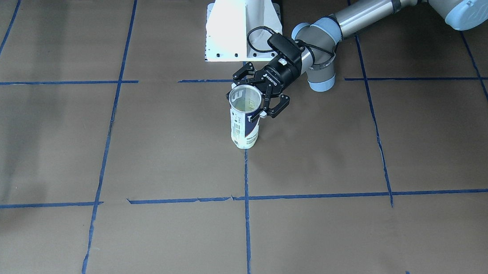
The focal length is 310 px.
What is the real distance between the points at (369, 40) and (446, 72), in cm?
28.4
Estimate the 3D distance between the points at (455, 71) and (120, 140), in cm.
111.2
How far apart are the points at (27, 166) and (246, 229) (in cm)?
62.8
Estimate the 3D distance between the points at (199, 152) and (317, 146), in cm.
34.5
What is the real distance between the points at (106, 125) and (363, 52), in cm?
86.8
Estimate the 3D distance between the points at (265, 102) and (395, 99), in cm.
50.2
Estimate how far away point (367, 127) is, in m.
0.942
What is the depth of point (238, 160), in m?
0.881
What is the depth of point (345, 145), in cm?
91.6
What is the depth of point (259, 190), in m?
0.842
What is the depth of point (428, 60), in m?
1.065
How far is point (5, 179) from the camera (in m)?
0.822
